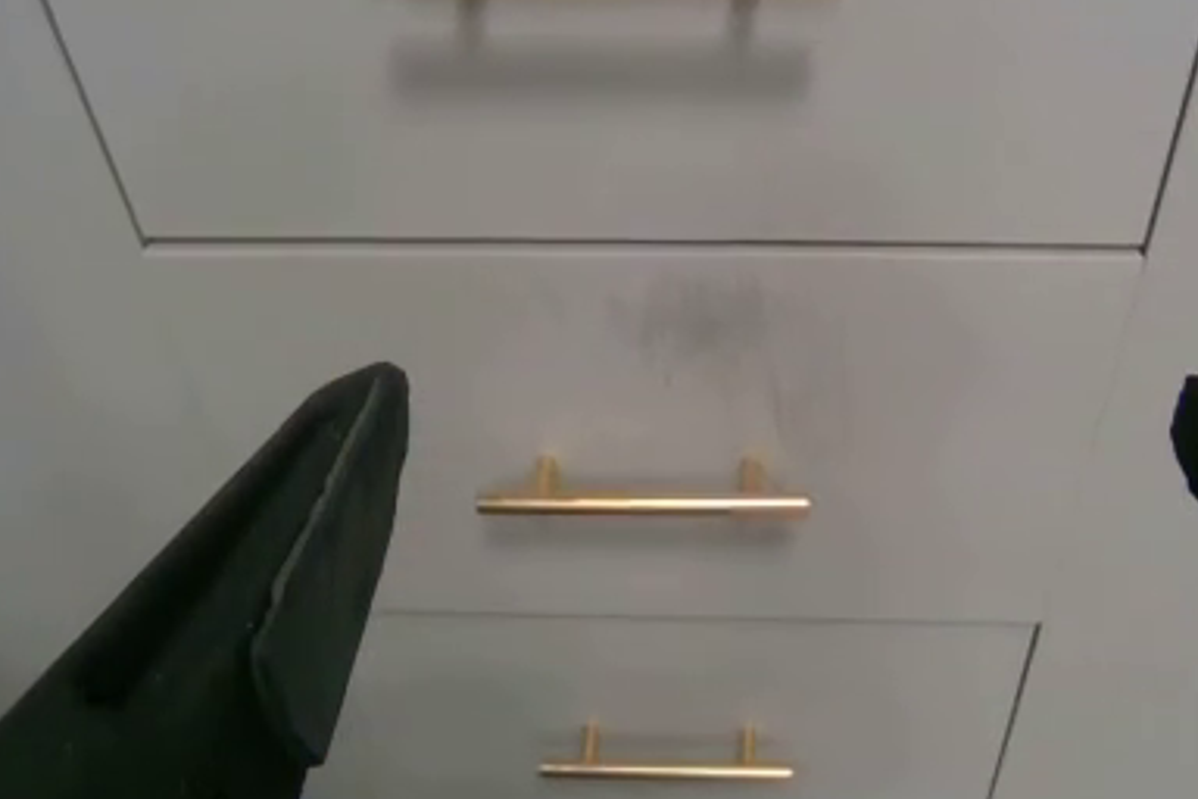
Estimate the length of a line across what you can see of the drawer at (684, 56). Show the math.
Physical size ~ 36.6 cm
Edge pixels: (70, 56), (1193, 56)
Apparent size = 1193 - 70 = 1123 px
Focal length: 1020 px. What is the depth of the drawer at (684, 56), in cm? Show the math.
Depth = focal length * physical size / apparent size = 1020 * 36.6 / 1123 = 33.2 cm
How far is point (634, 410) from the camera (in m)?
0.424
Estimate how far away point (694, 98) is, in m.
0.337
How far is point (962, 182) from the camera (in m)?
0.356
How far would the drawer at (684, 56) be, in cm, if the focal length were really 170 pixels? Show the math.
Depth = focal length * physical size / apparent size = 170 * 36.6 / 1123 = 5.5 cm
